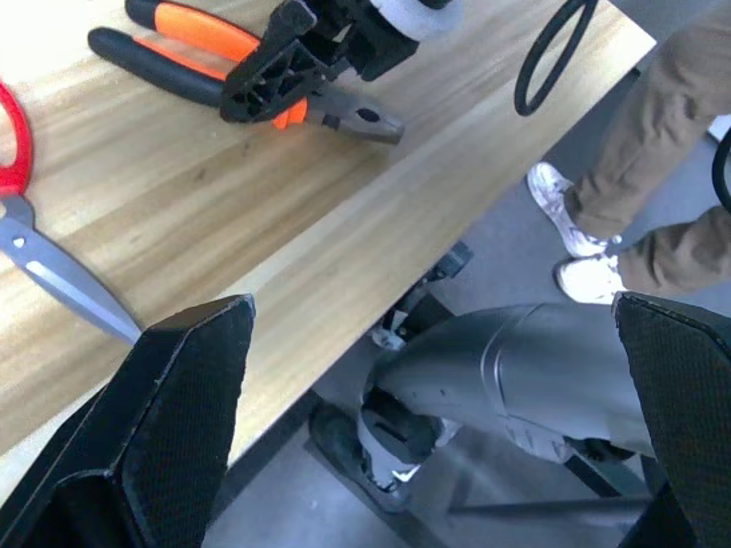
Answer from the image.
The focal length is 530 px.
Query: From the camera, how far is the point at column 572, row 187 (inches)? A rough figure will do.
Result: Approx. 48 inches
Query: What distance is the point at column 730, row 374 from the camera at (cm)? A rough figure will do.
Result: Approx. 7 centimetres
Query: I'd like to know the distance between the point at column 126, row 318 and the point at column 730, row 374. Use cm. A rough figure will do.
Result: Approx. 20 centimetres
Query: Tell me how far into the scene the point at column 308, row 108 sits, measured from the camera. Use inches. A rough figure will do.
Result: Approx. 11 inches
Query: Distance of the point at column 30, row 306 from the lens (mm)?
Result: Approx. 200 millimetres
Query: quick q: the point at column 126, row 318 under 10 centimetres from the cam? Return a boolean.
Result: False
